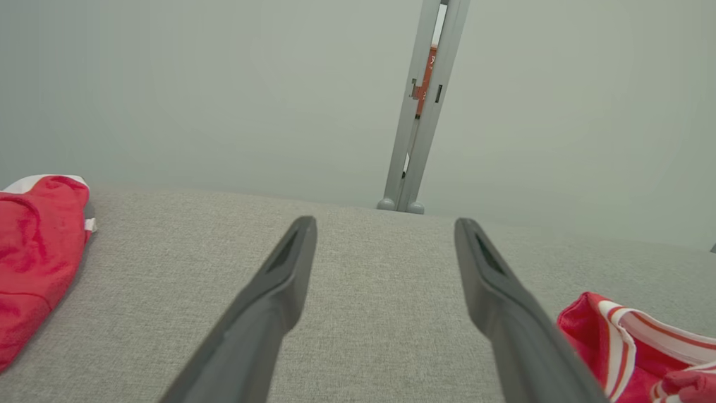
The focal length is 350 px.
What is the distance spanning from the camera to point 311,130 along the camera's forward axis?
69.6 cm

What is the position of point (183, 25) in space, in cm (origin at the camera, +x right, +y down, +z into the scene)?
(-30.0, -30.4, 60.2)

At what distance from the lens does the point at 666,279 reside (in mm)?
396

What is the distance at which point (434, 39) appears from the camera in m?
0.639

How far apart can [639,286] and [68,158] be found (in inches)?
38.49

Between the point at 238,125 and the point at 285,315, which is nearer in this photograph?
the point at 285,315

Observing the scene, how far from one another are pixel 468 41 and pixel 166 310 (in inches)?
25.21

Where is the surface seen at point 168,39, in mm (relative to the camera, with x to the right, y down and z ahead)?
(-331, -283, 611)

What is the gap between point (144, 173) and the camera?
719mm

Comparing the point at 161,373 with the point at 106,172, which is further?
the point at 106,172

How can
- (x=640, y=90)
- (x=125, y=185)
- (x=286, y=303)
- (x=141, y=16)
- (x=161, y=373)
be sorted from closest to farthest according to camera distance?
(x=286, y=303)
(x=161, y=373)
(x=125, y=185)
(x=141, y=16)
(x=640, y=90)

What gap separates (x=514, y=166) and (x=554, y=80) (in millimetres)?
189

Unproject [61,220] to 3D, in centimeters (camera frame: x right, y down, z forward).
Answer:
(-24.2, 1.6, 28.1)

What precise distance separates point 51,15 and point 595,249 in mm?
934

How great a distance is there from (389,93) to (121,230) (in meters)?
0.507

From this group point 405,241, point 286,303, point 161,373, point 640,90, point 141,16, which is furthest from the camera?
point 640,90

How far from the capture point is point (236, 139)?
69.8cm

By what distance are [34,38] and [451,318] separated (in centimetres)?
81.1

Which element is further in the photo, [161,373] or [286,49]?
[286,49]

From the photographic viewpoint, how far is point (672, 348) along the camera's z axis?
21.4 cm

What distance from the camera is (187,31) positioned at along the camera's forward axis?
1.992 ft

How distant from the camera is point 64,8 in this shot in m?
0.578

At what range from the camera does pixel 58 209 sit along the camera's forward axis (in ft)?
0.945
